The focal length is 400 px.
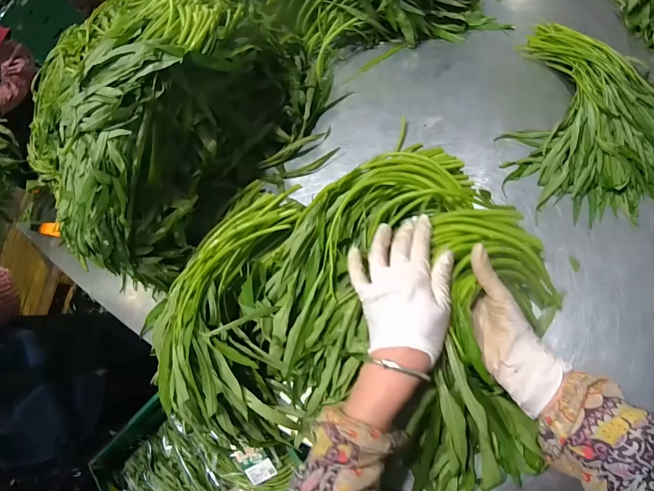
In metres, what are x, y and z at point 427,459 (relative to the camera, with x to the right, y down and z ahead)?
(0.101, 0.226, 0.364)

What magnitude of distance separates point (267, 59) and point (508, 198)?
37.4 centimetres

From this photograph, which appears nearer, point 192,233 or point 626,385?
point 626,385

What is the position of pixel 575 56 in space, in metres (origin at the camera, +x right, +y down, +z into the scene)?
(0.321, -0.272, 0.417)

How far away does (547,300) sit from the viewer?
14.76 inches

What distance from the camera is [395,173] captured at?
0.435m

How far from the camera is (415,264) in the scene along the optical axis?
348 millimetres

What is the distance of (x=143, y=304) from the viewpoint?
59.8 centimetres

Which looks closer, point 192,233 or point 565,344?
point 565,344

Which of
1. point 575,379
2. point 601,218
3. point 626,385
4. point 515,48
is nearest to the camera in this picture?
point 575,379

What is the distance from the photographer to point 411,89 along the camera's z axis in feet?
1.795

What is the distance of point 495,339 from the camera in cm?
32.9

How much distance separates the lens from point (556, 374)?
0.922 feet

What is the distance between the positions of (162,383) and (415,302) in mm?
336

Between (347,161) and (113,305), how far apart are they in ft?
1.561

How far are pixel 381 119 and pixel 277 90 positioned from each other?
0.158 m

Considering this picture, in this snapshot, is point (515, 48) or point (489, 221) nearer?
point (489, 221)

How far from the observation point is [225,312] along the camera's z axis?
1.512 feet

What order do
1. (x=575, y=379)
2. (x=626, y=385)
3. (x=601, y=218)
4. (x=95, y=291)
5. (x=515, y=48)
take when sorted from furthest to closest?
(x=95, y=291)
(x=515, y=48)
(x=601, y=218)
(x=626, y=385)
(x=575, y=379)

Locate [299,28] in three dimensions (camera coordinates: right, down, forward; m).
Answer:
(-0.061, -0.374, 0.607)

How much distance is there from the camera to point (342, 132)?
0.561 m

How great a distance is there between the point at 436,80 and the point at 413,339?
40.5 cm

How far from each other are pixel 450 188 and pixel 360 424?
0.273 meters
